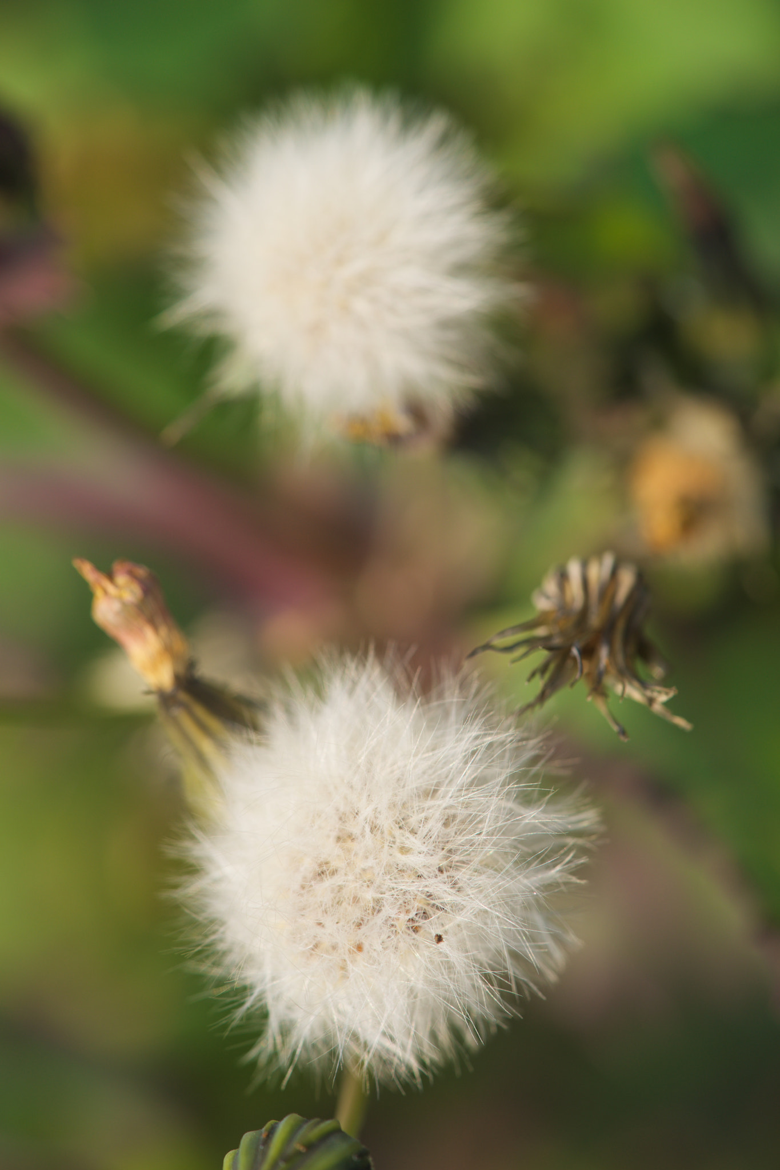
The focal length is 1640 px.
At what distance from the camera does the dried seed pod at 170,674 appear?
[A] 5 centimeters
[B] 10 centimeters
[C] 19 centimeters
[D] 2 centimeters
B
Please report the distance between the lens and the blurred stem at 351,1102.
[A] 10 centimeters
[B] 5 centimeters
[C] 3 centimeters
A
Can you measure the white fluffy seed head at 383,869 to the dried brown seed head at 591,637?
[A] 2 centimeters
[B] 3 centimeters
A
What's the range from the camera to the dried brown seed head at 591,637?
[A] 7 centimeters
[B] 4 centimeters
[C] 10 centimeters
C
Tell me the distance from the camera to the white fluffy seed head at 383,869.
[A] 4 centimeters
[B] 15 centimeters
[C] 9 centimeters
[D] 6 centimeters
C
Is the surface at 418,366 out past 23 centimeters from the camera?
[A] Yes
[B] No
B
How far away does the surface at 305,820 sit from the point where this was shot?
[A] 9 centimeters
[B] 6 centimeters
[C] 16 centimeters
A
